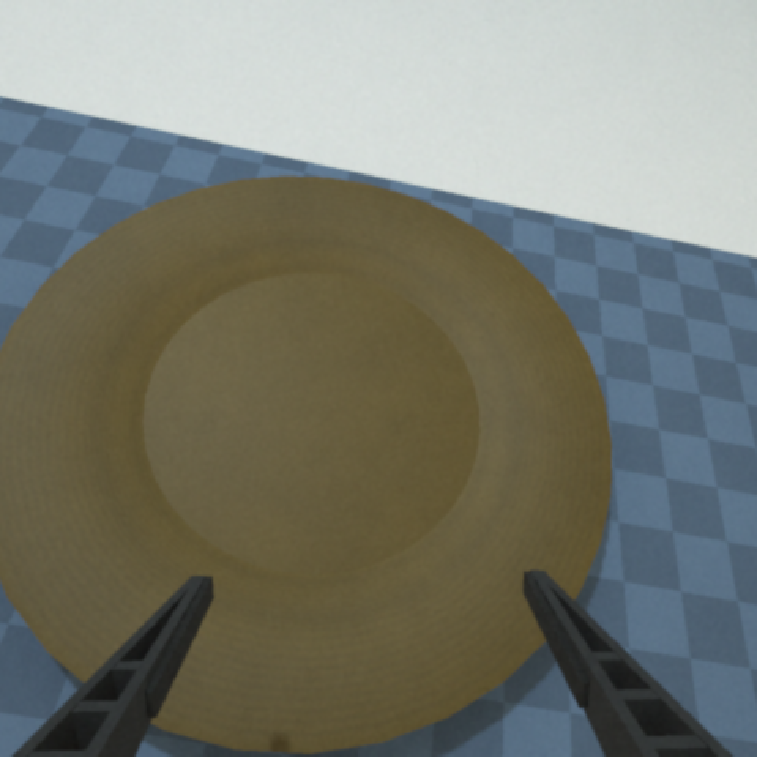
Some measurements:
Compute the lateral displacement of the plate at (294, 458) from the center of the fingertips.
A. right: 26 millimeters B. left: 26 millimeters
B.
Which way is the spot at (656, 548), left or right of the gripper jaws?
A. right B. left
A.
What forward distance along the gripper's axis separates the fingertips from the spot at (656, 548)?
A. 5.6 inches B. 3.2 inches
B.
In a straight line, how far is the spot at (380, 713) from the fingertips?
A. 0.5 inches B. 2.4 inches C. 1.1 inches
B.
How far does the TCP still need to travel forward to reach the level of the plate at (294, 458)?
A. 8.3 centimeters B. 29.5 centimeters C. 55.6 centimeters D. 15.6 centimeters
A.
